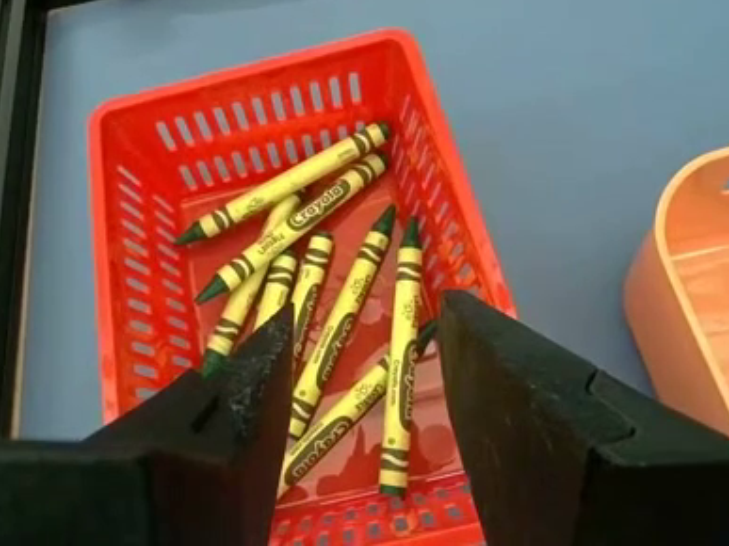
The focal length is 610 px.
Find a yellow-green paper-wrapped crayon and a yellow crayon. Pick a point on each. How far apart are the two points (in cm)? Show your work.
Yellow-green paper-wrapped crayon: at (409, 272), depth: about 21.4 cm
Yellow crayon: at (228, 326), depth: about 22.1 cm
Difference across the image: about 6.7 cm
Depth difference = 22.1 - 21.4 = 0.7 cm
Total distance = sqrt(difference across the image^2 + depth difference^2) = sqrt(6.7^2 + 0.7^2) = 6.7 cm
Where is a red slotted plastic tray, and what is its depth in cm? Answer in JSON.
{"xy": [196, 138], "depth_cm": 22.8}
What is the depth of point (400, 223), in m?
0.237
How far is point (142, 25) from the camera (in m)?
0.303
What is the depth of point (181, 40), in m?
0.296
